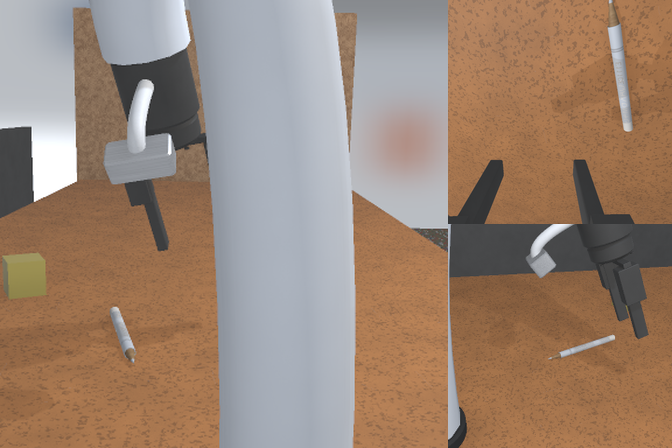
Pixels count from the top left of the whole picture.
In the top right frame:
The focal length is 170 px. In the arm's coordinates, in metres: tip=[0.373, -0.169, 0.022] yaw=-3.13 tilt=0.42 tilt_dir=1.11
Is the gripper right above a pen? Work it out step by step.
Pen: pixel (620, 66)
Where the gripper would land: (556, 106)
Error right in the picture ≈ 0.062 m
Error up in the picture ≈ 0.065 m
Picture right, in the arm's axes = (cos(yaw), sin(yaw)) = (cos(-3.13), sin(-3.13)) = (-1.000, -0.012)
Picture up, in the arm's axes = (-sin(yaw), cos(yaw)) = (0.012, -1.000)
Move = error right × picture right + error up × picture up = 0.062 × (-1.000, -0.012) + 0.065 × (0.012, -1.000) = (-0.061, -0.066) m
Target = tip + move = (0.373, -0.169) + (-0.061, -0.066) = (0.312, -0.235) m
Length of the move = √((-0.061)² + (-0.066)²) = 0.090 m
Lined up (within 0.02 m)? 0.090 ≥ 0.02, so no
